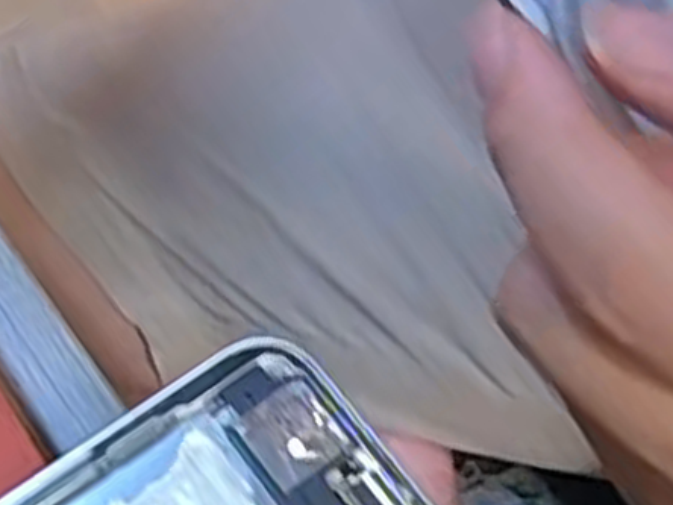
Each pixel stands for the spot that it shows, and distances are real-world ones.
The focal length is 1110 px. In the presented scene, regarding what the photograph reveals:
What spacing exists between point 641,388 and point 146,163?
0.945 ft

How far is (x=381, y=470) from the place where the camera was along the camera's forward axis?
193 mm

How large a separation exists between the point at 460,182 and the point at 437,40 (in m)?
0.07

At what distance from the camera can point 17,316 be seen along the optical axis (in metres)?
0.24

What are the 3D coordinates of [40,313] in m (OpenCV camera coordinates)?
(-0.065, 0.013, 0.238)

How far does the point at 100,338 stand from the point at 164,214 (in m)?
0.08

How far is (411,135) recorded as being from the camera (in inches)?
18.92

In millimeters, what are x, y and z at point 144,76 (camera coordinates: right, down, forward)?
(-78, -72, 455)

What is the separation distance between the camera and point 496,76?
0.20m

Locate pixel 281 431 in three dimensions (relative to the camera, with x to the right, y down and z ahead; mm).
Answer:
(-10, 31, 192)

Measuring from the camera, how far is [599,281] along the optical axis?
17.7 cm

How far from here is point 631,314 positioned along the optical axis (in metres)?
0.17

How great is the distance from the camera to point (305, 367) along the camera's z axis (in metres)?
0.20

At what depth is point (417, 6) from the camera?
19.75 inches

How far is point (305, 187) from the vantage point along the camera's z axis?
45.8 cm

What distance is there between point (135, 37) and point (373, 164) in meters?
0.11
